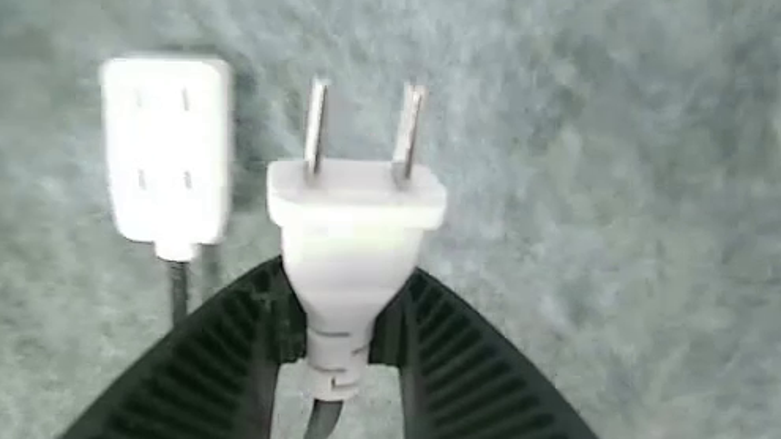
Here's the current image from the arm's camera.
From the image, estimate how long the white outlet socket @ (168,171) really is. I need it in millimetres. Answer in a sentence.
End to end, the white outlet socket @ (168,171) spans about 58 mm.
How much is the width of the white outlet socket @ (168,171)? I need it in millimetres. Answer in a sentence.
The white outlet socket @ (168,171) measures 32 mm across.
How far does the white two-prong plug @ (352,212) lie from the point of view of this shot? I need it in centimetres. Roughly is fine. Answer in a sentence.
Seen from the camera, the white two-prong plug @ (352,212) lies at a depth of 11 cm.
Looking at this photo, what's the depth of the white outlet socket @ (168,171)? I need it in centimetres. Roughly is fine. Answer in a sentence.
The camera is separated from the white outlet socket @ (168,171) by 19 cm.
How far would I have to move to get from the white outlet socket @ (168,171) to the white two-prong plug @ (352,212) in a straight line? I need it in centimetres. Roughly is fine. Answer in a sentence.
A straight line from the white outlet socket @ (168,171) to the white two-prong plug @ (352,212) would be 10 cm long.
